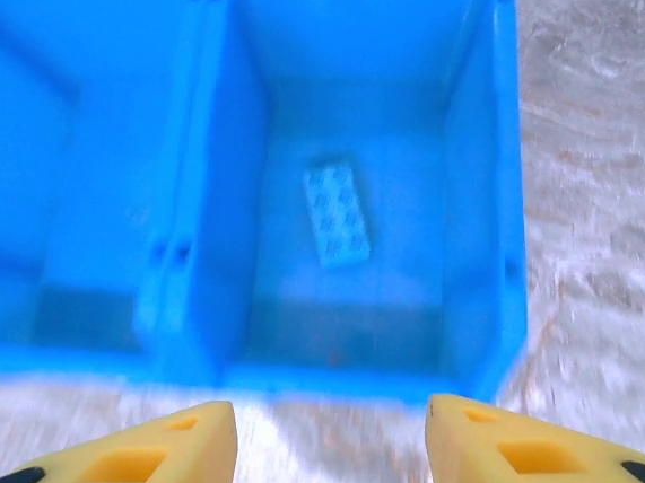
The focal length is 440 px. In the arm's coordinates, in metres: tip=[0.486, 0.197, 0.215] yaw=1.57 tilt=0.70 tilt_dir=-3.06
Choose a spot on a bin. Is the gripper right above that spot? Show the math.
Bin: at (486, 204)
Spot straight below the gripper: (348, 387)
Offset right in the image: about 0.069 m
Offset up in the image: about 0.083 m
Image right, in the arm's axes = (cos(yaw), sin(yaw)) = (cos(1.57), sin(1.57)) = (0.001, 1.000)
Image up, in the arm's axes = (-sin(yaw), cos(yaw)) = (-1.000, 0.001)
Move = offset right * image right + offset up * image up = 0.069 * (0.001, 1.000) + 0.083 * (-1.000, 0.001) = (-0.083, 0.069) m
Target = tip + move = (0.486, 0.197) + (-0.083, 0.069) = (0.403, 0.266) m
Length of the move = sqrt((-0.083)^2 + 0.069^2) = 0.108 m
Lined up (within 0.02 m)? 0.108 >= 0.02, so no
